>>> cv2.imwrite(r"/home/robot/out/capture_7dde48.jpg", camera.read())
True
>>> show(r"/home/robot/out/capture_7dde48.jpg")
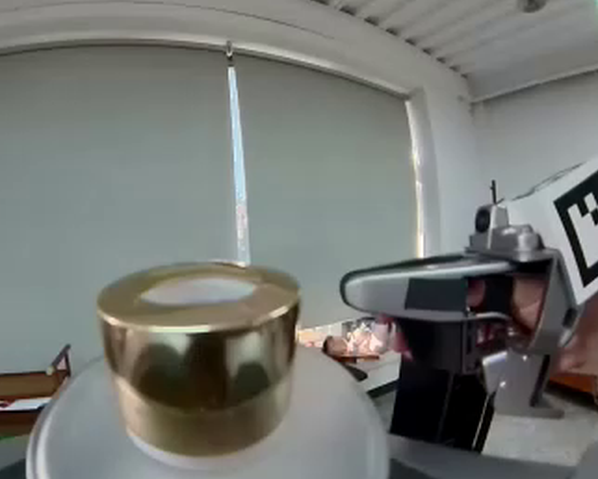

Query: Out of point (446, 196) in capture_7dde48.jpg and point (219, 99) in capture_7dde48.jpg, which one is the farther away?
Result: Point (446, 196) in capture_7dde48.jpg.
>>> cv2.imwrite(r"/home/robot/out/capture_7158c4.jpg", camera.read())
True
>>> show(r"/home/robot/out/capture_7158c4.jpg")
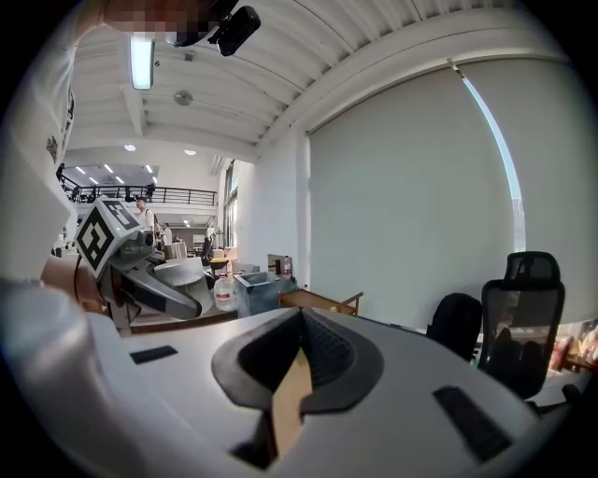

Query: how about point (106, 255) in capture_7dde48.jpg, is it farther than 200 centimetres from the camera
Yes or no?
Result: No.
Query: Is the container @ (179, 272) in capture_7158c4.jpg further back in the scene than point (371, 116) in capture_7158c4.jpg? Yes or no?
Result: No.
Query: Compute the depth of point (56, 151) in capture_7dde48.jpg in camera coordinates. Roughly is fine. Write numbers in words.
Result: One hundred twenty-three centimetres.
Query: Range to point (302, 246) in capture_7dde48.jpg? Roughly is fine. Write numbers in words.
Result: Two hundred seven centimetres.
